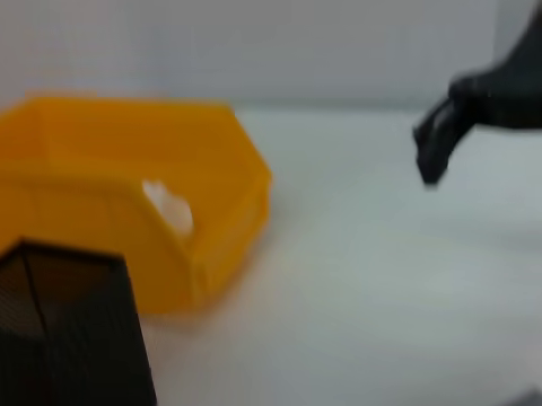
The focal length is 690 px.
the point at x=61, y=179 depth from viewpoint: 44.7 centimetres.
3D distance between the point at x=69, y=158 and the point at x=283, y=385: 29.8 centimetres.
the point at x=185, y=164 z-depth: 56.4 centimetres.
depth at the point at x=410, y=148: 79.0 centimetres.
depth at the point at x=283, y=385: 43.0 centimetres.
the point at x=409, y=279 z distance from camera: 53.6 centimetres.
